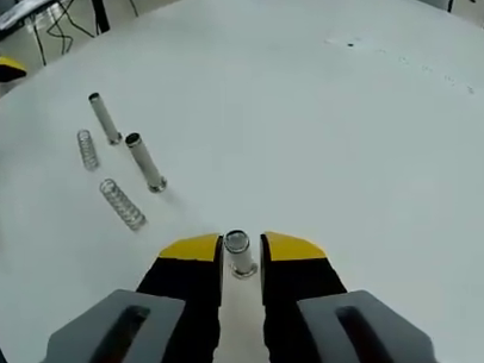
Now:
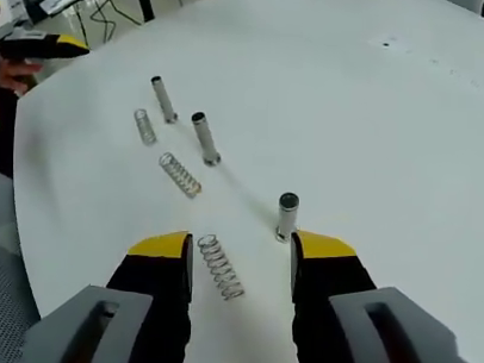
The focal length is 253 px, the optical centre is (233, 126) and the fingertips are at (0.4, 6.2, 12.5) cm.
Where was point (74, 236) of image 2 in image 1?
[22, 273]
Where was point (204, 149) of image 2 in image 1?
[145, 174]
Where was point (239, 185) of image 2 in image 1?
[188, 211]
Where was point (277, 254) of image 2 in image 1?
[235, 289]
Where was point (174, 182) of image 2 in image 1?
[117, 213]
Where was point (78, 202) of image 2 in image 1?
[23, 236]
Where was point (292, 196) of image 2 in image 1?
[241, 234]
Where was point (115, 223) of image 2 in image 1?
[59, 259]
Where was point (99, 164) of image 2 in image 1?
[43, 194]
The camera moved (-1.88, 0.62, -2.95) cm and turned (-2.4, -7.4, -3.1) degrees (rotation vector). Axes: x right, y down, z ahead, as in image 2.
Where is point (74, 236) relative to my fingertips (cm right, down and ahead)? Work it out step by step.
Same point in image 1: (22, 273)
Lens distortion: too large to triangulate
Depth by eye ≈ 19.2 cm
Right of the camera ≈ -15.3 cm
Down from the camera ≈ 10.6 cm
Offset = (right, down, depth) - fingertips = (-15.3, 10.6, 19.2) - (0.4, 6.2, 12.5) = (-15.7, 4.4, 6.7) cm
Between the fingers? no
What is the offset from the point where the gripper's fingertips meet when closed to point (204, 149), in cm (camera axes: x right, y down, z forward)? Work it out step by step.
Same point in image 1: (145, 174)
Lens distortion: too large to triangulate
Depth by eye ≈ 22.2 cm
Right of the camera = (x - centre x) · depth / focal length = (204 - 233) · 22.2 / 253 = -2.5 cm
Down from the camera = (y - centre y) · depth / focal length = (149 - 126) · 22.2 / 253 = 2.0 cm
Offset = (right, down, depth) - fingertips = (-2.5, 2.0, 22.2) - (0.4, 6.2, 12.5) = (-2.9, -4.2, 9.7) cm
Between the fingers? no
